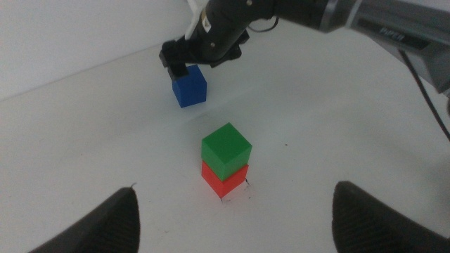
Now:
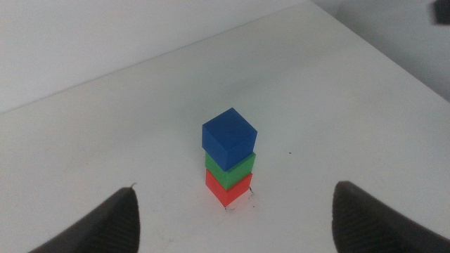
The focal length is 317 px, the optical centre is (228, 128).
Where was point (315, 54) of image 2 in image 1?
[312, 46]
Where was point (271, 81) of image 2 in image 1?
[267, 72]
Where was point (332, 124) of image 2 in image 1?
[329, 116]
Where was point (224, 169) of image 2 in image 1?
[221, 162]
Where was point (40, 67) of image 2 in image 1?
[33, 56]
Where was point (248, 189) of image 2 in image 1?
[244, 180]
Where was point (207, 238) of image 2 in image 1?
[203, 229]
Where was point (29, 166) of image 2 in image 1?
[22, 157]
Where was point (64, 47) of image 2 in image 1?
[57, 36]
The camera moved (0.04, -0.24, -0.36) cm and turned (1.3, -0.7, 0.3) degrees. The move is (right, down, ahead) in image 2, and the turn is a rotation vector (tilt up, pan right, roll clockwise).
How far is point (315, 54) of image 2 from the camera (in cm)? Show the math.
Match in image 1: (312, 46)
Lens distortion: small
Without the rotation = (312, 46) rotated by (-1.3, 0.7, -0.3) degrees = (315, 53)
Shift in y = 53 - 54 = -1 px, too small to triangulate
Depth by eye ≈ 71.2 cm
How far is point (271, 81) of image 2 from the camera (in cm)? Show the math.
Match in image 1: (267, 72)
Lens distortion: small
Without the rotation = (267, 72) rotated by (-1.3, 0.7, -0.3) degrees = (271, 79)
Shift in y = 79 - 81 = -2 px, too small to triangulate
Depth by eye ≈ 65.7 cm
